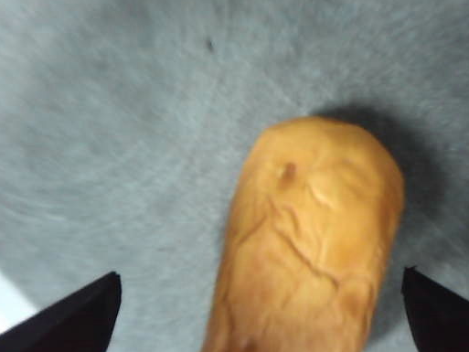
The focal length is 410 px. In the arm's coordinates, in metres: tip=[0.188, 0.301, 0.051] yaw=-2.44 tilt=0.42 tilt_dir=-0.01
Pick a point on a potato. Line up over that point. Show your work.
Potato: pixel (304, 260)
Where the gripper would land: (264, 284)
Gap right in the image ≈ 0.016 m
Gap up in the image ≈ 0.014 m
Image right, in the arm's axes = (cos(yaw), sin(yaw)) = (cos(-2.44), sin(-2.44)) = (-0.764, -0.645)
Image up, in the arm's axes = (-sin(yaw), cos(yaw)) = (0.645, -0.764)
Move = gap right * image right + gap up * image up = 0.016 * (-0.764, -0.645) + 0.014 * (0.645, -0.764) = (-0.003, -0.021) m
Goal = tip + move = (0.188, 0.301) + (-0.003, -0.021) = (0.185, 0.280) m
Distance to move = sqrt((-0.003)^2 + (-0.021)^2) = 0.021 m
Already lined up (within 0.02 m)? 0.021 >= 0.02, so no
